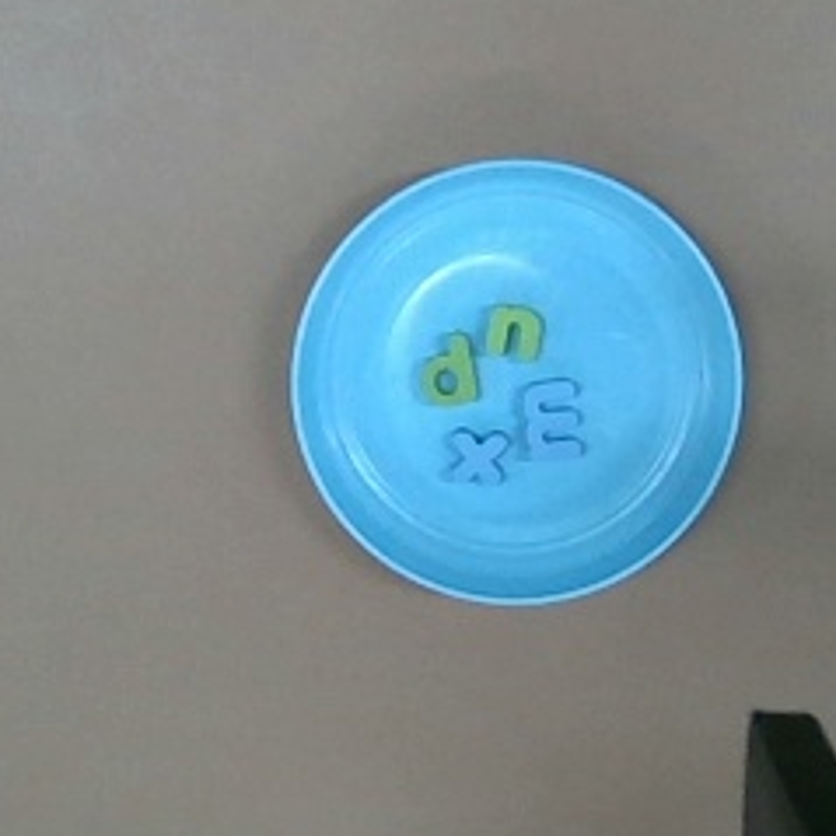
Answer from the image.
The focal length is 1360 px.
Give me the width of the blue plate, please. A rough figure will do. Don't use digits.
Answer: twenty centimetres
What's the z-distance of the blue plate from the camera? A rough figure will do. Don't use digits.
Answer: sixty-two centimetres
